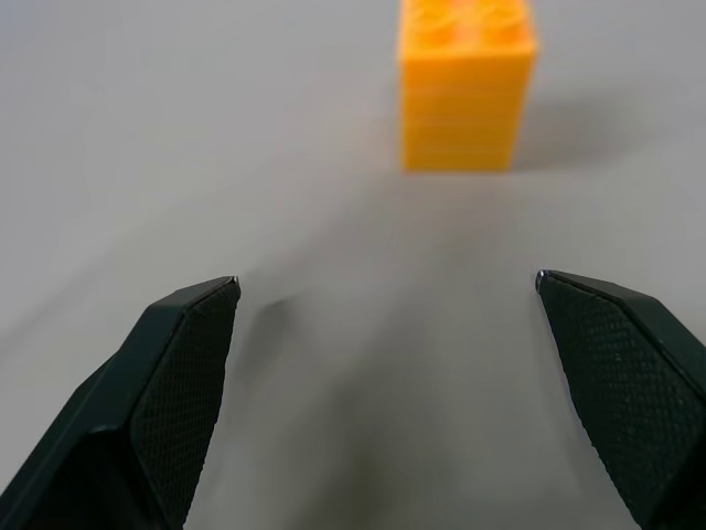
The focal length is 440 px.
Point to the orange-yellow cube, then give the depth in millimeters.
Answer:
[467, 80], 98 millimeters

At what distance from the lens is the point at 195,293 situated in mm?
84

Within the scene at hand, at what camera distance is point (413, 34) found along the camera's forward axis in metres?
0.095

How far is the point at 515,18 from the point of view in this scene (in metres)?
0.095

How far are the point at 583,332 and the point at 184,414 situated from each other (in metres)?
0.072

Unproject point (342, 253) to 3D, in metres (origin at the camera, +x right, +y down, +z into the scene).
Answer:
(-0.003, -0.003, 0.112)

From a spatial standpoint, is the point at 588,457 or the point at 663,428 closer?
the point at 663,428

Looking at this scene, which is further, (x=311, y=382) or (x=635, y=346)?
(x=311, y=382)

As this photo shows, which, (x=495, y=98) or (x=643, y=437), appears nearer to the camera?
(x=643, y=437)

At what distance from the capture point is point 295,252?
0.113 metres

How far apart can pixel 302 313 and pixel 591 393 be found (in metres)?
0.061

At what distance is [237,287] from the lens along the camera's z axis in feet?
0.313

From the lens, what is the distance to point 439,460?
85 millimetres

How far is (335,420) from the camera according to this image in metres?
0.087

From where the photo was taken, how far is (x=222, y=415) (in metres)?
0.090

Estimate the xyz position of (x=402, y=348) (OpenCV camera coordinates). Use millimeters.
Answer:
(11, 18, 96)

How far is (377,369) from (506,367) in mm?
28

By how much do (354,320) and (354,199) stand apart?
3.6 centimetres
